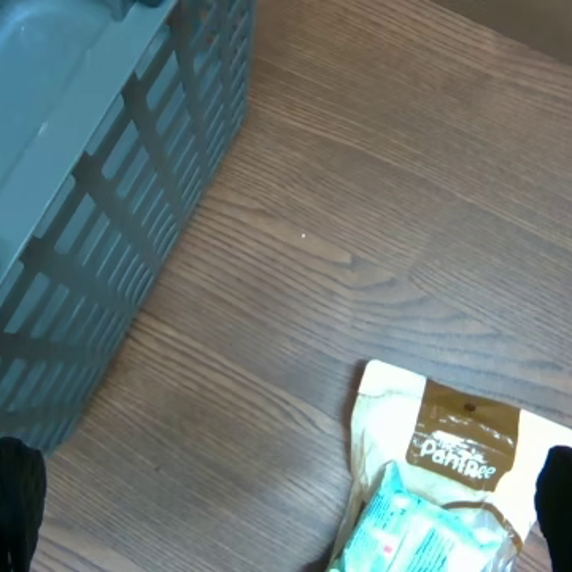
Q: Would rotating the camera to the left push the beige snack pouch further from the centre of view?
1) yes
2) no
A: 1
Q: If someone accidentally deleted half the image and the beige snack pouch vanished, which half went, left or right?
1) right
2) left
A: 1
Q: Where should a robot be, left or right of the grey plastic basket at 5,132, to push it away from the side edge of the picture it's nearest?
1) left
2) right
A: 1
